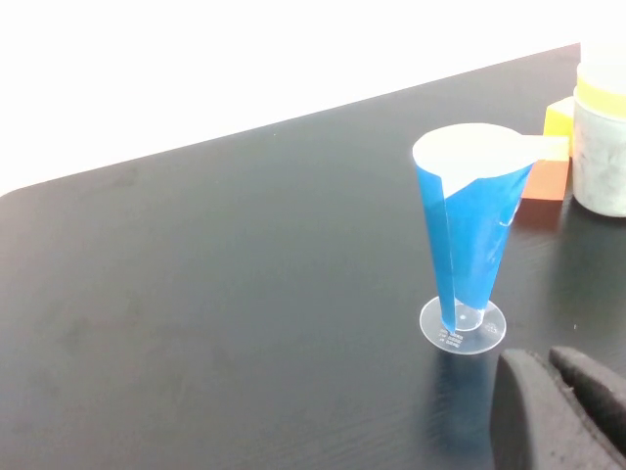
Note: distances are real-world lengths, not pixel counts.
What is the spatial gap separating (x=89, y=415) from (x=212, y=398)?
7.5cm

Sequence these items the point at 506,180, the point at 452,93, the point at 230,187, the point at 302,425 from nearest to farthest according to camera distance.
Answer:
the point at 506,180 → the point at 302,425 → the point at 230,187 → the point at 452,93

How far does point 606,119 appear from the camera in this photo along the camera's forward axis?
0.415 m

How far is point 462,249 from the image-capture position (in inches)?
12.84

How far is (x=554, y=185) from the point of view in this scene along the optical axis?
0.487 m

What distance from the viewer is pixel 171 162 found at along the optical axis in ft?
2.033

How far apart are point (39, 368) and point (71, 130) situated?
288mm

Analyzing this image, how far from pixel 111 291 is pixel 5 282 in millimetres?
96

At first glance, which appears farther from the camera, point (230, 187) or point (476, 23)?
point (476, 23)

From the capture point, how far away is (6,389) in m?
0.389

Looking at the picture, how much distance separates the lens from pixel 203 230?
1.679 feet

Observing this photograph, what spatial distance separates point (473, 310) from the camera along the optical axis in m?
0.367

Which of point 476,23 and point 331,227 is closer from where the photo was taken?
point 331,227

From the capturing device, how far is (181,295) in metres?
0.446

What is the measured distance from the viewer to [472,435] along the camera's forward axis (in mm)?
325

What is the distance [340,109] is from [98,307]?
14.29 inches

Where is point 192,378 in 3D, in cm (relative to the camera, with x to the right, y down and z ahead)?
(-7.8, 8.7, 37.9)

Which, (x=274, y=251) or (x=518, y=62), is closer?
(x=274, y=251)

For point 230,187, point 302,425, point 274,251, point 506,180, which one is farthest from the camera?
point 230,187

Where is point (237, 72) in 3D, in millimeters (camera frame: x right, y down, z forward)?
(-82, -178, 630)

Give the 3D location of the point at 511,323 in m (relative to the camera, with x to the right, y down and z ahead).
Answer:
(0.127, 0.053, 0.387)

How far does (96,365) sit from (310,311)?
14.7cm

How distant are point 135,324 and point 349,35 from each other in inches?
15.71
